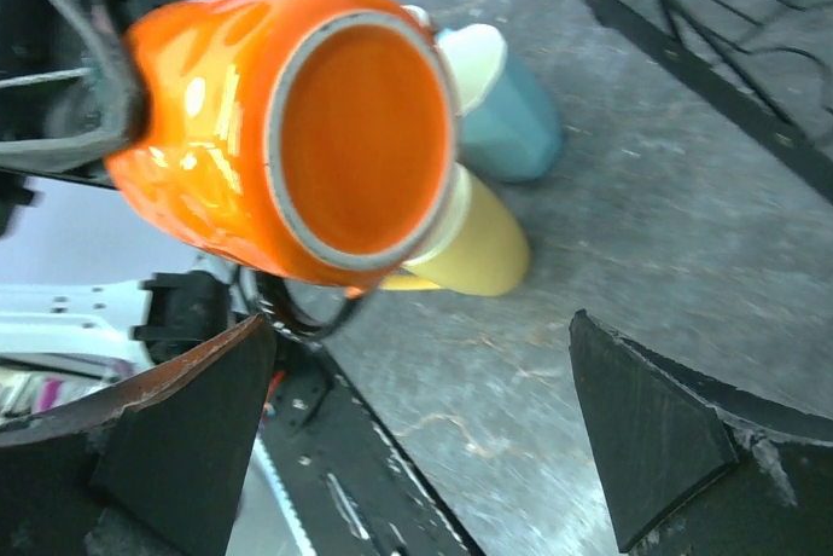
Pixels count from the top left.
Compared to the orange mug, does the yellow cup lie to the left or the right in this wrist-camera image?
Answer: Right
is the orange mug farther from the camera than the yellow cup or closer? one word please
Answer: Closer
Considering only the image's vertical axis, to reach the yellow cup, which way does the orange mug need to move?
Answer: Down
